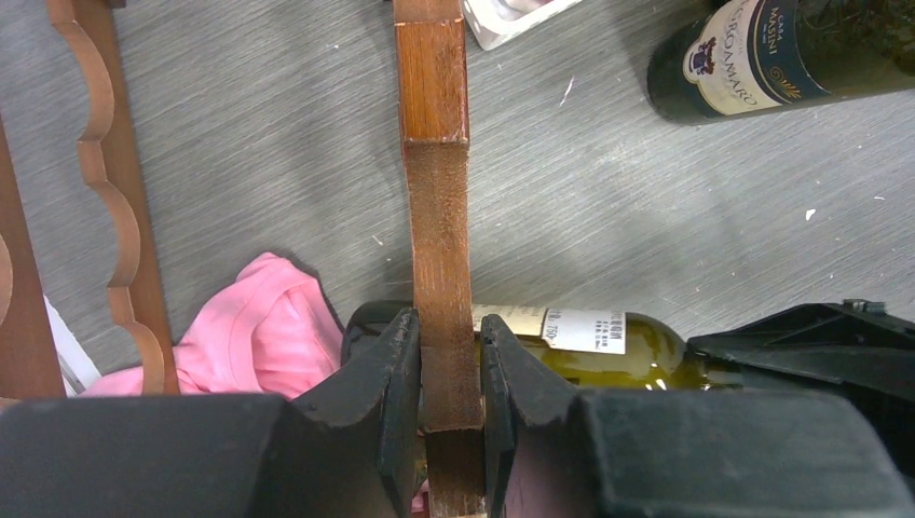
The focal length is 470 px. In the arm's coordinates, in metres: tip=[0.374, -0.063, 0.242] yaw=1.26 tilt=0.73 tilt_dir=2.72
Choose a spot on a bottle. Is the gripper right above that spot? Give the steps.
Bottle: at (776, 54)
Spot straight below the gripper: (449, 317)
Gap right in the picture: about 0.175 m
Gap up in the picture: about 0.110 m
Picture right, in the arm's axes = (cos(yaw), sin(yaw)) = (cos(1.26), sin(1.26)) = (0.306, 0.952)
Picture up, in the arm's axes = (-sin(yaw), cos(yaw)) = (-0.952, 0.306)
Move = gap right * picture right + gap up * picture up = 0.175 * (0.306, 0.952) + 0.110 * (-0.952, 0.306) = (-0.051, 0.200) m
New position = tip + move = (0.374, -0.063) + (-0.051, 0.200) = (0.323, 0.137) m
Distance to move = sqrt((-0.051)^2 + 0.200^2) = 0.206 m
Lined up (within 0.02 m)? 0.206 >= 0.02, so no
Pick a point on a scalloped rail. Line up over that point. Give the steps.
Scalloped rail: at (103, 145)
Spot straight below the gripper: (449, 317)
Gap right in the picture: about -0.211 m
Gap up in the picture: about 0.072 m
Picture right, in the arm's axes = (cos(yaw), sin(yaw)) = (cos(1.26), sin(1.26)) = (0.306, 0.952)
Picture up, in the arm's axes = (-sin(yaw), cos(yaw)) = (-0.952, 0.306)
Move = gap right * picture right + gap up * picture up = -0.211 * (0.306, 0.952) + 0.072 * (-0.952, 0.306) = (-0.133, -0.179) m
New position = tip + move = (0.374, -0.063) + (-0.133, -0.179) = (0.241, -0.242) m
Distance to move = sqrt((-0.133)^2 + (-0.179)^2) = 0.223 m
Already lined up (within 0.02 m)? 0.223 >= 0.02, so no
